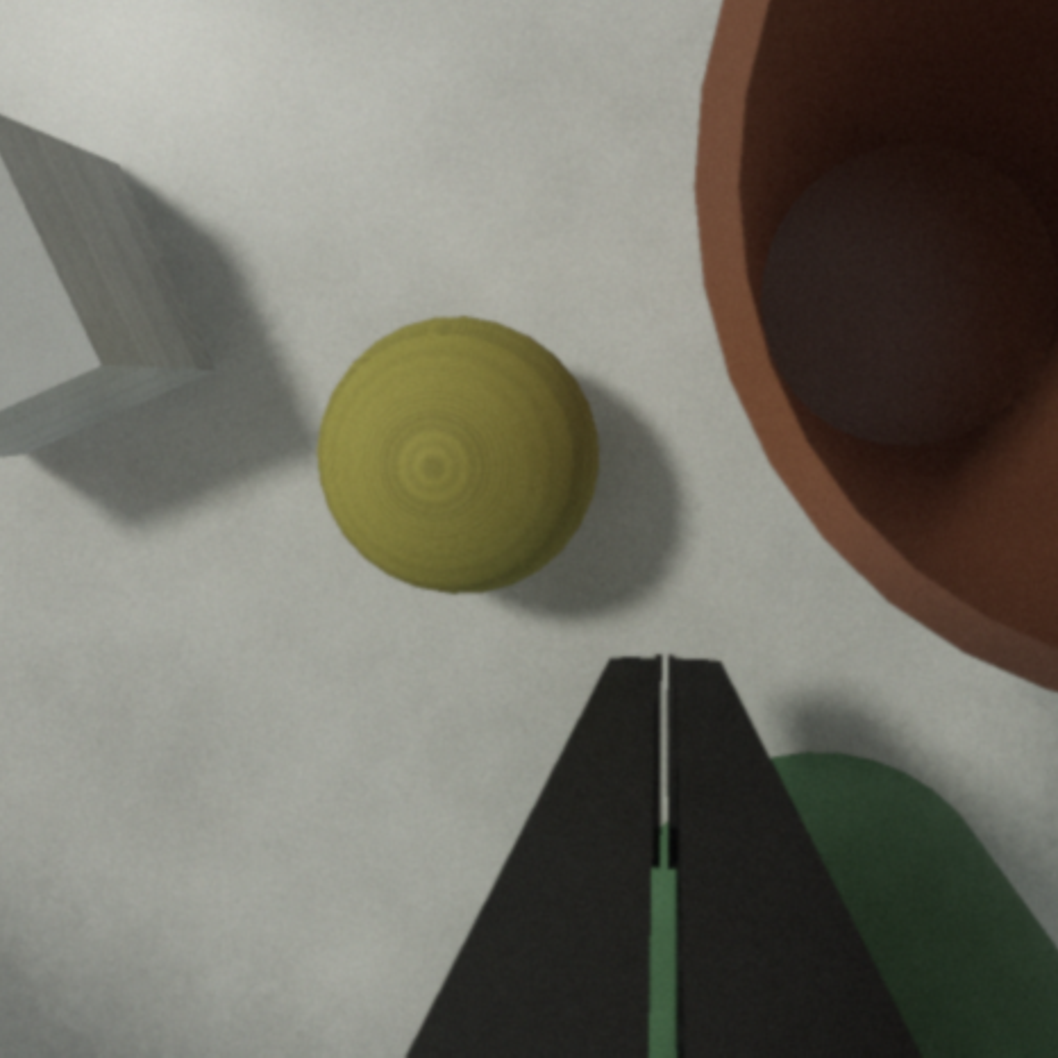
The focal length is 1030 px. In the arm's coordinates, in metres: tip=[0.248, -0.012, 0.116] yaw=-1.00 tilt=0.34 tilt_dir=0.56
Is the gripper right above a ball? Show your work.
Ball: at (457, 455)
Spot straight below the gripper: (661, 596)
Offset right in the image ~ -0.027 m
Offset up in the image ~ 0.025 m
Image right, in the arm's axes = (cos(yaw), sin(yaw)) = (cos(-1.00), sin(-1.00)) = (0.540, -0.841)
Image up, in the arm's axes = (-sin(yaw), cos(yaw)) = (0.841, 0.540)
Move = offset right * image right + offset up * image up = -0.027 * (0.540, -0.841) + 0.025 * (0.841, 0.540) = (0.006, 0.036) m
Goal = tip + move = (0.248, -0.012) + (0.006, 0.036) = (0.254, 0.024) m
Distance to move = sqrt(0.006**2 + 0.036**2) = 0.036 m
Lined up (within 0.02 m)? 0.036 >= 0.02, so no
